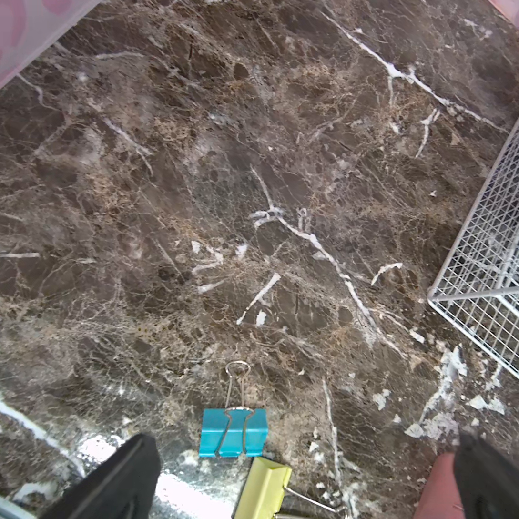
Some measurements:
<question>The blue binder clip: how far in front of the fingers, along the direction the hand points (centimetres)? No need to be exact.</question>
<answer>10 centimeters</answer>
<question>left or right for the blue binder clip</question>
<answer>left</answer>
